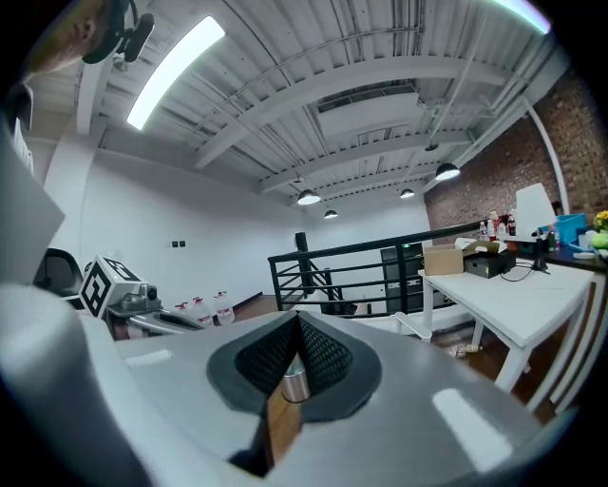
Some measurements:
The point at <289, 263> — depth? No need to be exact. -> 4.81 m
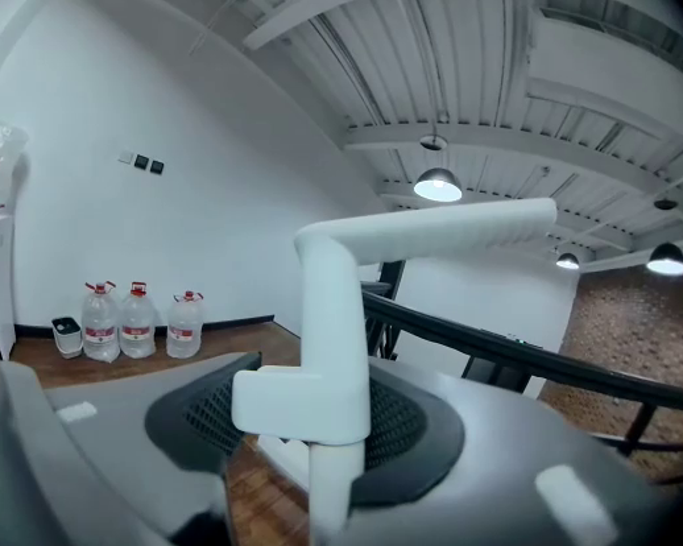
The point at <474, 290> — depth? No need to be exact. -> 4.81 m
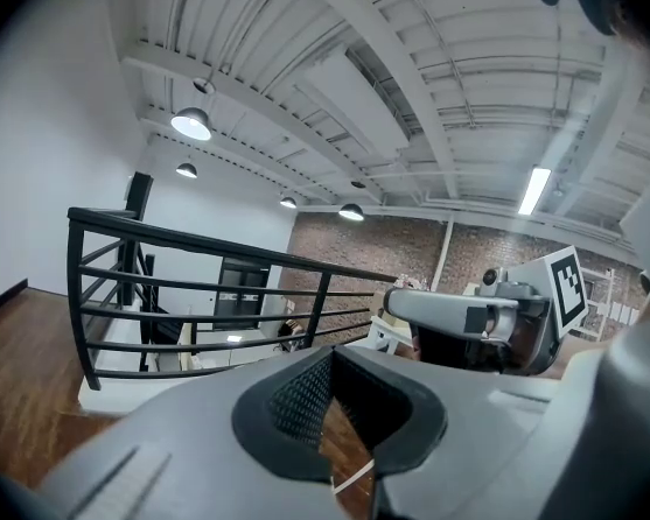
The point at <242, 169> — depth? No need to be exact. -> 5.09 m
